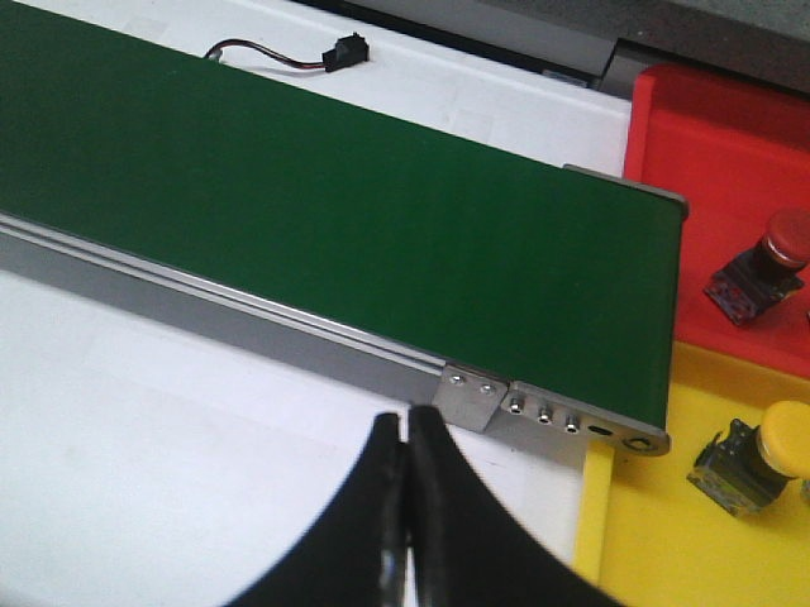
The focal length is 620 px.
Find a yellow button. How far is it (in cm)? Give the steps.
Position in the image: (786, 420)
Edges: (784, 401), (784, 474)
Span in the image = 474 - 401 = 73 px
Actual span ≈ 3.5 cm
Distance = focal length · actual span / span in the image = 620 · 3.5 / 73 = 29.7 cm
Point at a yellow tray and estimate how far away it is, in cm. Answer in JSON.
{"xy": [656, 543], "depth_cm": 33.8}
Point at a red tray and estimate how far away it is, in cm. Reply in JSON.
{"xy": [724, 142], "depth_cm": 50.9}
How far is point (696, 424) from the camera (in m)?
0.376
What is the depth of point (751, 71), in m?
0.467
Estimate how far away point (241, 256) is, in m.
0.330
